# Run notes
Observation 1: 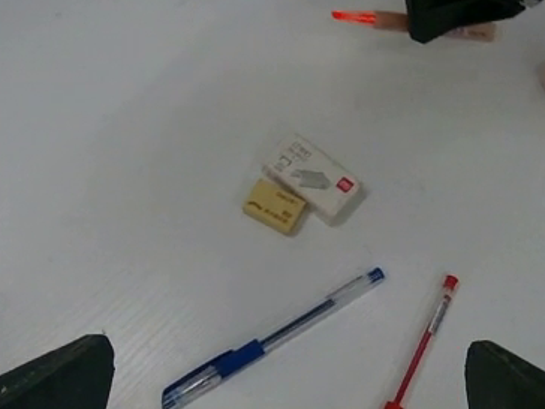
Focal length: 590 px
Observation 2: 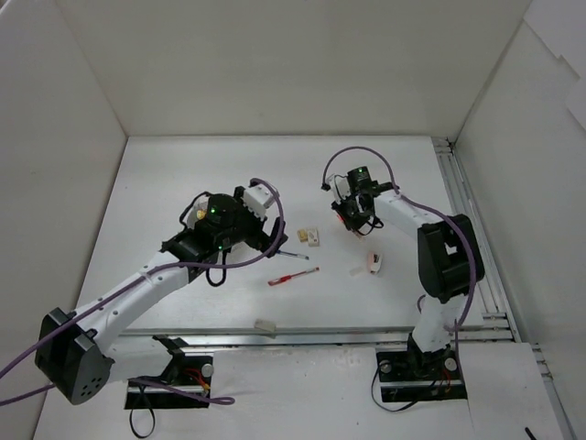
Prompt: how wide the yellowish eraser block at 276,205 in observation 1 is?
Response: It measures about 2.5 cm.

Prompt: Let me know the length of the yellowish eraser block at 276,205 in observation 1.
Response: 3.6 cm.

